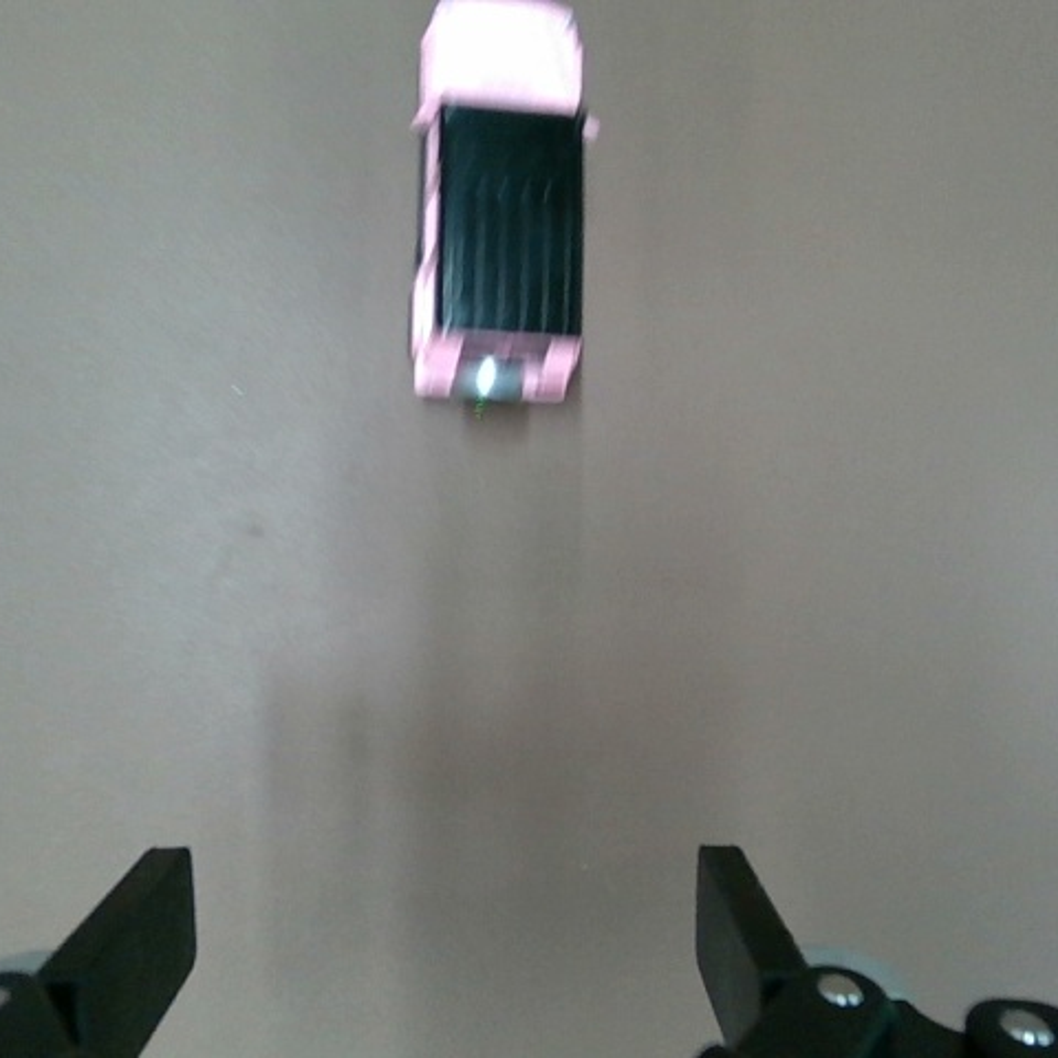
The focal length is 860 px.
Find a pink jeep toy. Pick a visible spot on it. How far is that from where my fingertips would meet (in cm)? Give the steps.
Where the fingertips would meet: pixel (447, 861), depth ≈ 16.4 cm
Pink jeep toy: pixel (497, 303), depth ≈ 25.3 cm
Ahead = object depth − fingertip depth = 25.3 − 16.4 = 8.9 cm
Right of the fingertips ≈ 0.9 cm
Down from the fingertips ≈ -13.2 cm
Distance = √(ahead² + right² + down²) = √(8.9² + 0.9² + (-13.2)²) = 15.9 cm
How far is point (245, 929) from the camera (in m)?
0.270
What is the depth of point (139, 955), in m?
0.129
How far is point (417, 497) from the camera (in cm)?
28.2
